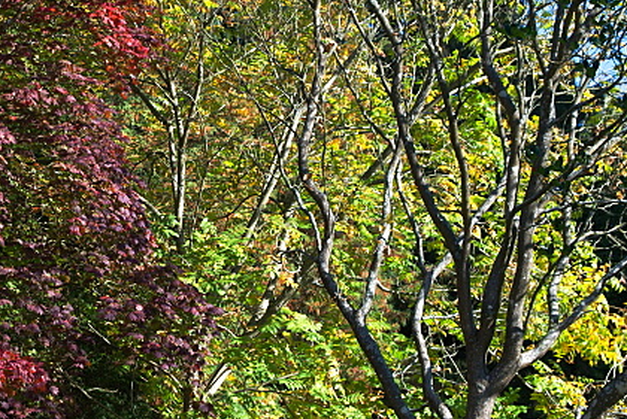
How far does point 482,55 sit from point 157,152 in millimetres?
6319

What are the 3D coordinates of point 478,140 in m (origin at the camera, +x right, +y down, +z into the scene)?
(1.77, -0.76, 13.54)

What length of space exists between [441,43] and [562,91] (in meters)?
1.11

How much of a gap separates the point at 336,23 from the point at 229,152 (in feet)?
8.03

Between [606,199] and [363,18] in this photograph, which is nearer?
[606,199]

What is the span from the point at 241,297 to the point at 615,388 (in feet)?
17.0

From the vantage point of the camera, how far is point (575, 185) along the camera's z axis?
10.4m

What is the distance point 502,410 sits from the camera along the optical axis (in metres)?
13.5

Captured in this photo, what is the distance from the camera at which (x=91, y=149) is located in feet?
35.4

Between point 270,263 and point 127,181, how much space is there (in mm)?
2049

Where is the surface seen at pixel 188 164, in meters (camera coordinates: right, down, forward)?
(-1.57, -0.56, 15.15)

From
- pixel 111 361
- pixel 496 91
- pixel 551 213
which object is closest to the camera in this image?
pixel 496 91

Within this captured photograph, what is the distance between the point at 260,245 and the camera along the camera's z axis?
13709 mm

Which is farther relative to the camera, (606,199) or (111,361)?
(111,361)

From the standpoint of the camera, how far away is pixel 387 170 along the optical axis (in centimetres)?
1214

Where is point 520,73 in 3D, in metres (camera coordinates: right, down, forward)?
(1.51, -1.01, 9.23)

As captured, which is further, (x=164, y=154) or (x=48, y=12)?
(x=164, y=154)

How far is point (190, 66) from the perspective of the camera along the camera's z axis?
14.4 m

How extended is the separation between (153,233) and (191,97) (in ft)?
7.77

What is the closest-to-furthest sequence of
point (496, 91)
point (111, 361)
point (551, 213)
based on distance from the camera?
point (496, 91) → point (551, 213) → point (111, 361)

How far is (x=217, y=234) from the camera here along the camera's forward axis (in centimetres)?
1315

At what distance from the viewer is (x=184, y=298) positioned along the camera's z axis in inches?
443

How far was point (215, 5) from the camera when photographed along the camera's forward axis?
523 inches
